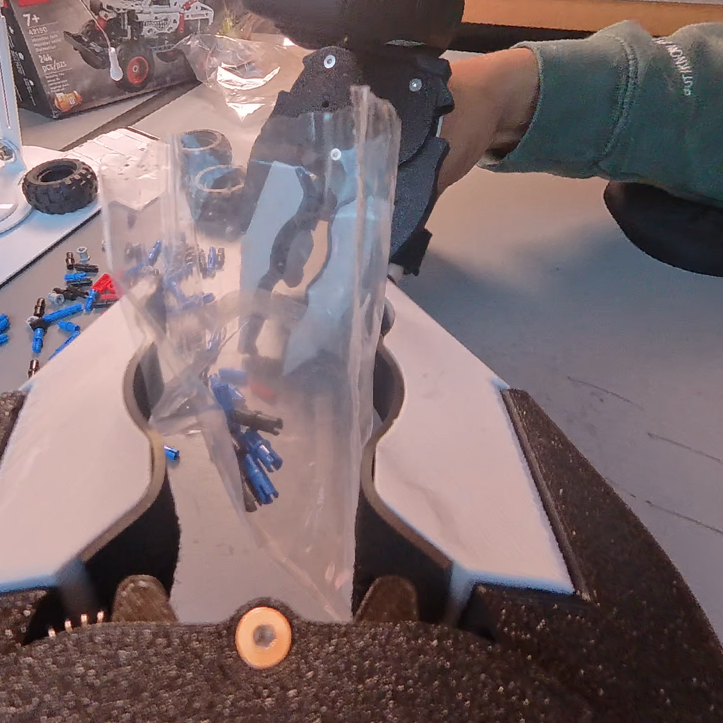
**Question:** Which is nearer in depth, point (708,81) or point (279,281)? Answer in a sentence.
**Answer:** In this photo, of point (708,81) and point (279,281), the one closer to the camera is point (279,281).

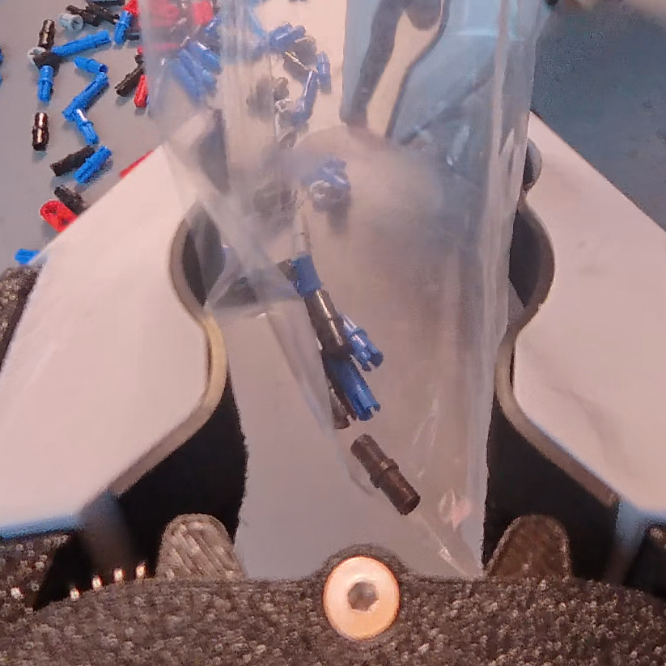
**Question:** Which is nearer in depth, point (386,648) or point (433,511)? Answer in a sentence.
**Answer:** In this photo, of point (386,648) and point (433,511), the one closer to the camera is point (386,648).

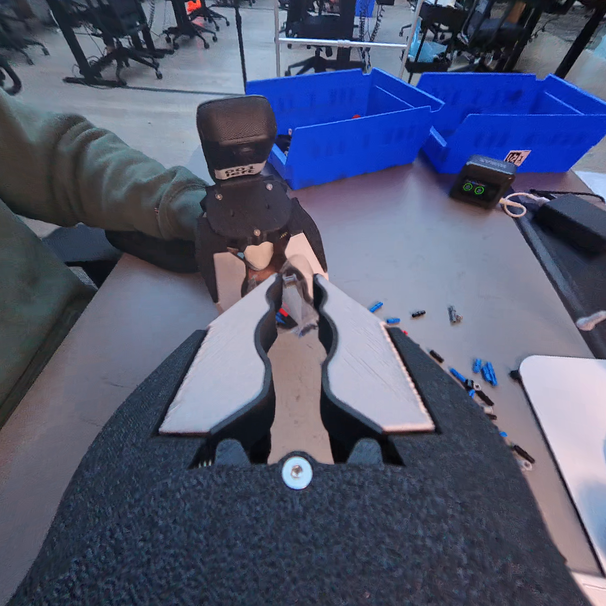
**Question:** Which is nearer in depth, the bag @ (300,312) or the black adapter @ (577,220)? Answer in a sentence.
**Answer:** In this photo, of the bag @ (300,312) and the black adapter @ (577,220), the one closer to the camera is the bag.

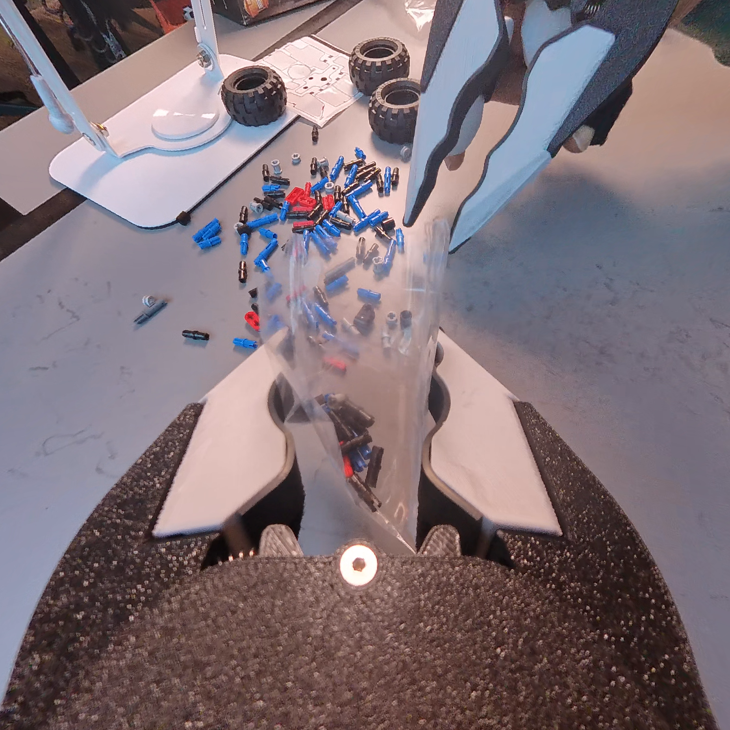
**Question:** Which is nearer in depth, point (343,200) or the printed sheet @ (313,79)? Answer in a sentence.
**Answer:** In this photo, of point (343,200) and the printed sheet @ (313,79), the one closer to the camera is point (343,200).

